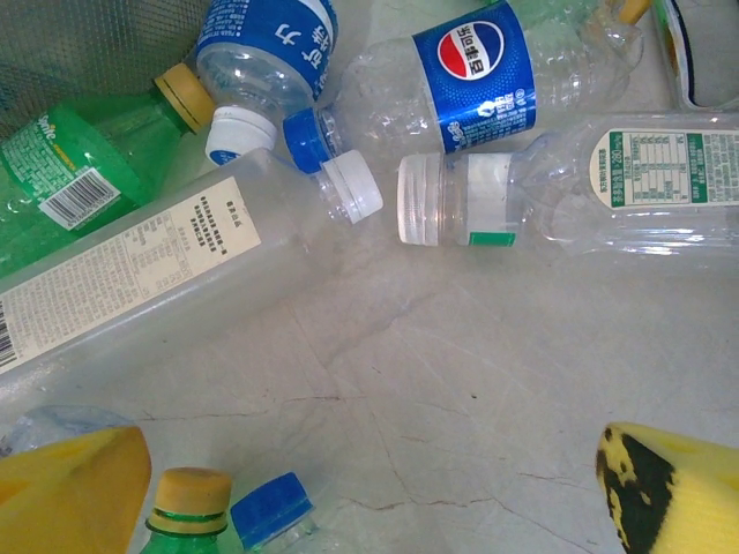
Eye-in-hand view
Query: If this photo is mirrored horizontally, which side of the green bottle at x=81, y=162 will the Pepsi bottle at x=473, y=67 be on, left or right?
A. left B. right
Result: A
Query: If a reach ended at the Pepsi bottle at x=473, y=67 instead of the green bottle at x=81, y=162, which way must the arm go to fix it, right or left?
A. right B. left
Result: B
